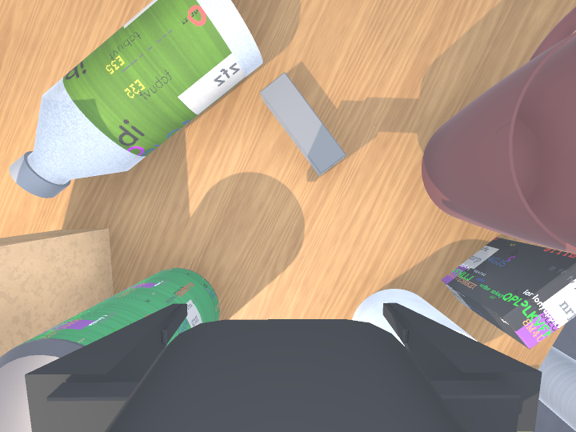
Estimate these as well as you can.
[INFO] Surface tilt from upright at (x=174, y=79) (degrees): 49 degrees
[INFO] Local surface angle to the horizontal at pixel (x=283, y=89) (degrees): 0 degrees
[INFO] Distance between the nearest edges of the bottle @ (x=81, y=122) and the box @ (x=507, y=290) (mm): 200 mm
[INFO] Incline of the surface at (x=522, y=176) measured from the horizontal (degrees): 0 degrees
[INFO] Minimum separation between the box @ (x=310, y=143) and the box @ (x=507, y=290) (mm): 118 mm
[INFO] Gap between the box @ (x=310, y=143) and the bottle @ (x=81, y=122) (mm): 13 mm
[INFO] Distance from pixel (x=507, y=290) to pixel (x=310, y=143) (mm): 146 mm
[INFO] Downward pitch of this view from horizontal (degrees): 85 degrees
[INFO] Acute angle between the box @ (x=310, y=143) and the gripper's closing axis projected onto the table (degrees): 53 degrees
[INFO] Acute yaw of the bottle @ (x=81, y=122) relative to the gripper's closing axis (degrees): 36 degrees
